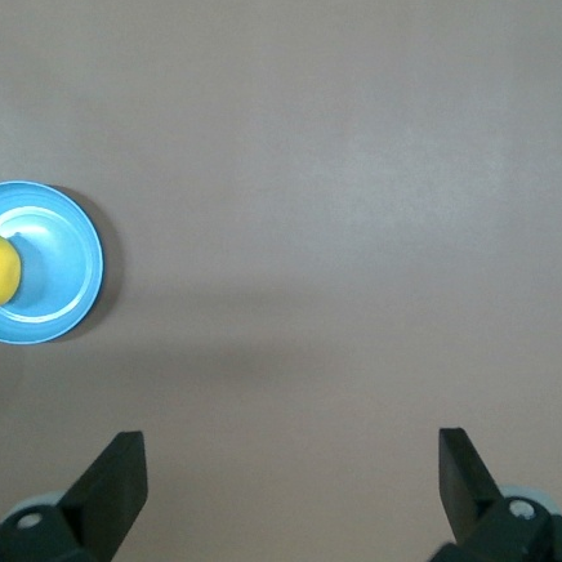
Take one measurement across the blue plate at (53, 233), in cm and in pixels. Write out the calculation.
Real size ≈ 19.9 cm
Opposite edges: (19, 182), (19, 343)
Size in pixels = 343 - 182 = 161 px
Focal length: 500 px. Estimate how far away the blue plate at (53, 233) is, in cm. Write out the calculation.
Distance from the camera = focal length · real size / size in pixels = 500 · 19.9 / 161 = 61.8 cm
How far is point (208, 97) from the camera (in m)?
0.616
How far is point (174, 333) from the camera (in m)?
0.633
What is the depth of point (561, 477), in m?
0.649
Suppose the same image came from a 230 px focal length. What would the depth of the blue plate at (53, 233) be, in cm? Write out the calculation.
Distance from the camera = focal length · real size / size in pixels = 230 · 19.9 / 161 = 28.4 cm
